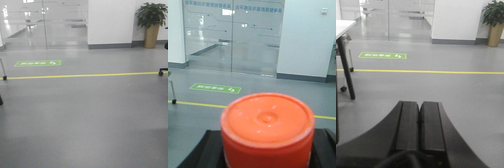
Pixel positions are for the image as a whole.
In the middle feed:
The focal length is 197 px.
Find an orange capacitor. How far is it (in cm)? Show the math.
Position in the image: (267, 139)
Opposite edges: (222, 141), (312, 141)
Span in pixels = 312 − 222 = 90 px
True span ≈ 3.8 cm
Distance = focal length × true span ÷ span in pixels = 197 × 3.8 ÷ 90 = 8.3 cm
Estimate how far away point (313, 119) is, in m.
0.09
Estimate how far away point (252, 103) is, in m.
0.10
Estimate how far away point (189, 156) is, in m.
0.09
